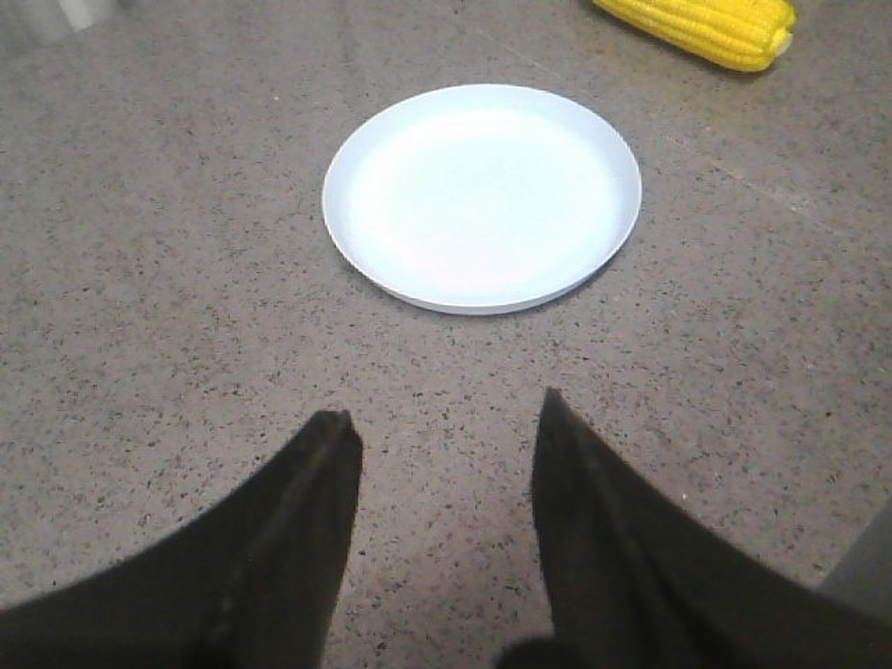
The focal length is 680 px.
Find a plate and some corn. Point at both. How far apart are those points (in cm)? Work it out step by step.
Plate: at (478, 198), depth ≈ 41.3 cm
Corn: at (742, 35), depth ≈ 44.5 cm
Gap across the image ≈ 20.3 cm
Depth gap = 44.5 - 41.3 = 3.2 cm
Straight-line distance = sqrt(gap across the image^2 + depth gap^2) = sqrt(20.3^2 + 3.2^2) = 20.6 cm
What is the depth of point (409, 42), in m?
0.53
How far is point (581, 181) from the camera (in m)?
0.41
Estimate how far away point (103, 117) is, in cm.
50.0
